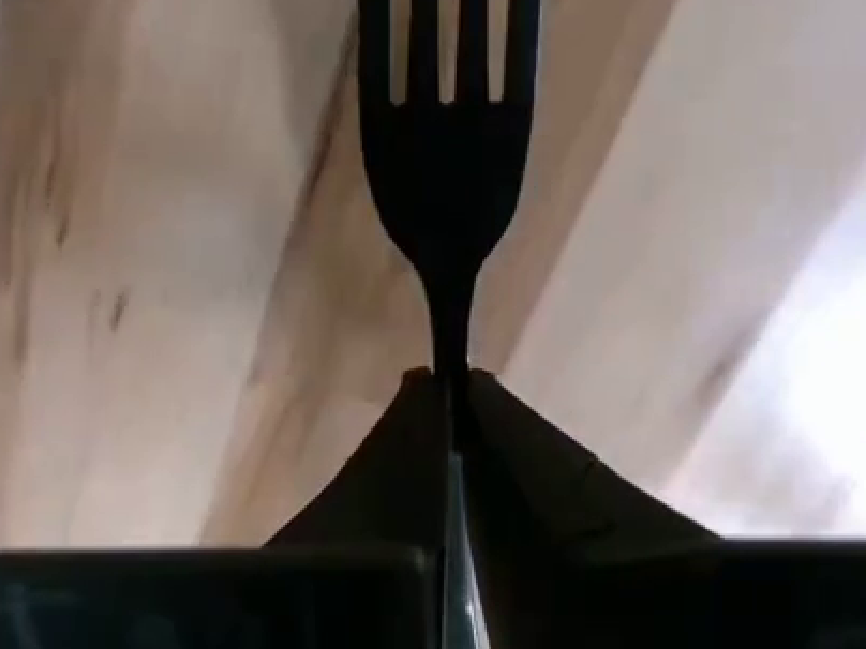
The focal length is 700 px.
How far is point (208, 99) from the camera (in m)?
0.099
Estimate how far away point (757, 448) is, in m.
0.142
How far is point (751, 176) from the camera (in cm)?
11.5
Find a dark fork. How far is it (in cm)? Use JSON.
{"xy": [444, 148], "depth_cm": 9.5}
